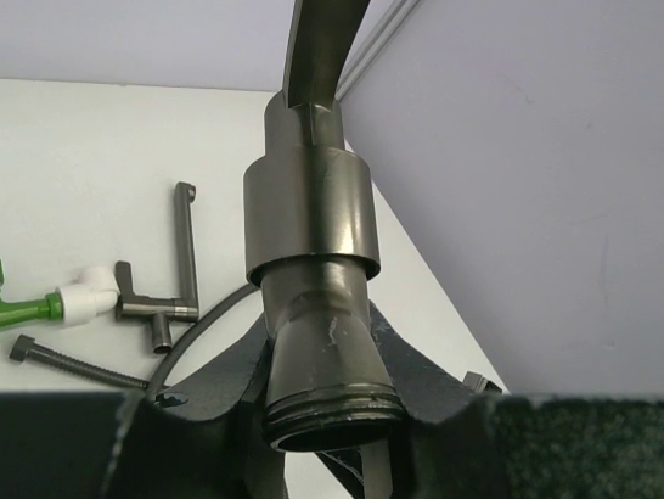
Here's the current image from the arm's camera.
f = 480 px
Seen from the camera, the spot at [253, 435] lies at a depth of 7.9 cm.
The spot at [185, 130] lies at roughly 69.1 cm from the camera.
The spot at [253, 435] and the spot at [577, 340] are 80.7 cm apart.
